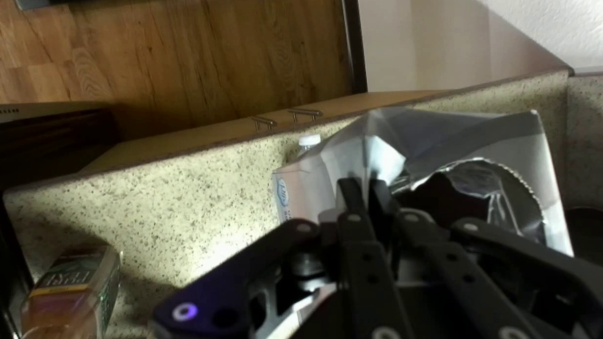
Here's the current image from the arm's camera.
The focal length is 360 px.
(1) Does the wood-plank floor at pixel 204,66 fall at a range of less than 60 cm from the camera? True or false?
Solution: false
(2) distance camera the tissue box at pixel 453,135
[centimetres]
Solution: I'd say 16.6 cm.
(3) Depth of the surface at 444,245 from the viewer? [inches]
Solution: Approximately 4.1 in.
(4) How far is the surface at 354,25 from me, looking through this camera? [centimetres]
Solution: Roughly 130.0 cm.
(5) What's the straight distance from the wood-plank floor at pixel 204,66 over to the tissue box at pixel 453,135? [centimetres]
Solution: It comes to 117.9 cm.
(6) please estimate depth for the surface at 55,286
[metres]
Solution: Close to 0.326 m.
